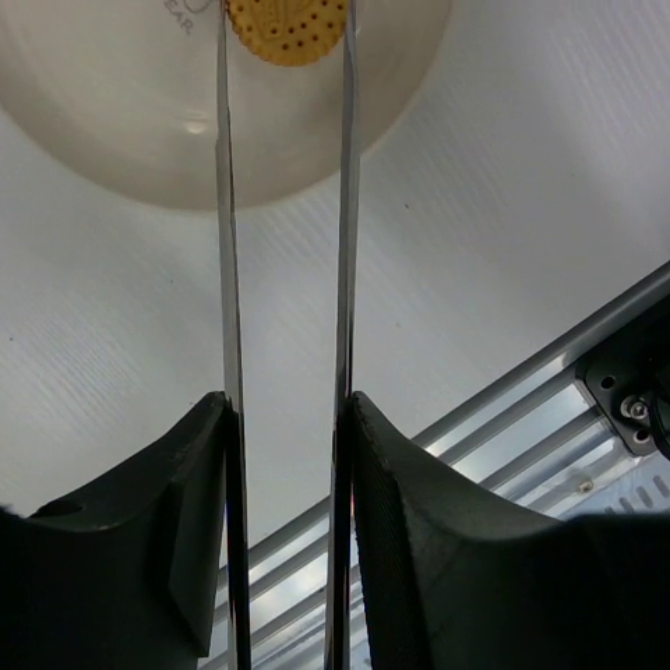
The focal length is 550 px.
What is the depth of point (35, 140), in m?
0.218
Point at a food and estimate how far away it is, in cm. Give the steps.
Location: (292, 34)
Edge pixels: (237, 33), (342, 33)
Apparent span = 342 - 237 = 105 px
Actual span ≈ 4.0 cm
Distance = focal length × actual span / apparent span = 550 × 4.0 / 105 = 21.0 cm
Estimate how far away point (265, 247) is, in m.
0.257
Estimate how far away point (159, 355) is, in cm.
27.2
